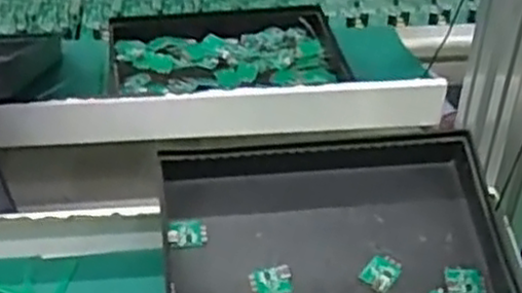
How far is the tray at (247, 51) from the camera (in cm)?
77.8
